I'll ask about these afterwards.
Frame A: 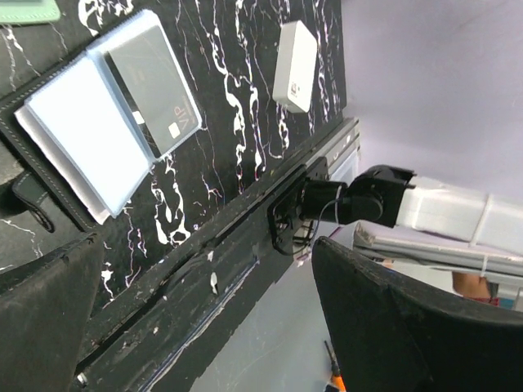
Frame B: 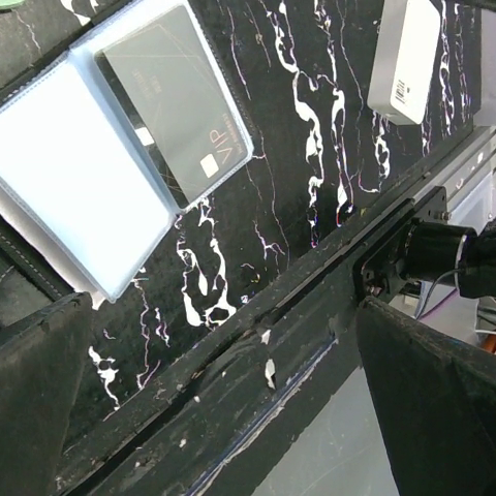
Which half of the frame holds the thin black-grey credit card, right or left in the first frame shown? left
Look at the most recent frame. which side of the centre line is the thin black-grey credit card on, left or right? left
